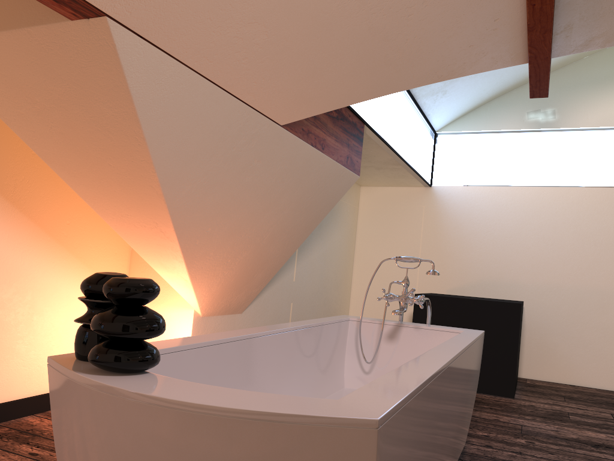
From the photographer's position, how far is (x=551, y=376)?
5200 mm

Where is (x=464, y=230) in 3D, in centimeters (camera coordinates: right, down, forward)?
(167, -23, 561)

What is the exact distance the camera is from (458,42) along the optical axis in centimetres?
235

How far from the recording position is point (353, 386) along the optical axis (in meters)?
2.85

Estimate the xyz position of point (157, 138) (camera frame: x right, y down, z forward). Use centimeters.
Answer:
(-55, -41, 194)

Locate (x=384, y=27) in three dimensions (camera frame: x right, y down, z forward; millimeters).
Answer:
(297, -865, 2049)

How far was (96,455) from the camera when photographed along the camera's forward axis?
1078mm

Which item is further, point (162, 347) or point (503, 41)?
point (503, 41)

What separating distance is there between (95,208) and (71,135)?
1.73 feet

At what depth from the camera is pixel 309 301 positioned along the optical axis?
16.2ft

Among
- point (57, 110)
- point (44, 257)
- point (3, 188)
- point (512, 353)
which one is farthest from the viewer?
point (512, 353)

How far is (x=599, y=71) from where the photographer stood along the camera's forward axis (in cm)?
527

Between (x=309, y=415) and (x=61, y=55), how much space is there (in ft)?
4.54

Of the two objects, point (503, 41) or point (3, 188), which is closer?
point (503, 41)

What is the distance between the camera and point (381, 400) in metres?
1.08

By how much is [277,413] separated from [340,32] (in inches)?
60.2

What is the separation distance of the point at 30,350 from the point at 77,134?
1462mm

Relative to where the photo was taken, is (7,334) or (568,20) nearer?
(568,20)

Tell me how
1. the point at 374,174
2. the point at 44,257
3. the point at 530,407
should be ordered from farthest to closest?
the point at 374,174 → the point at 530,407 → the point at 44,257

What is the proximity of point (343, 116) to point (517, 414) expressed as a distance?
2.42 m

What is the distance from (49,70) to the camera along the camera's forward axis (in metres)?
1.73

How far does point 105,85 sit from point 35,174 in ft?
4.48

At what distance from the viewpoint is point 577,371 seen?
5.11 m
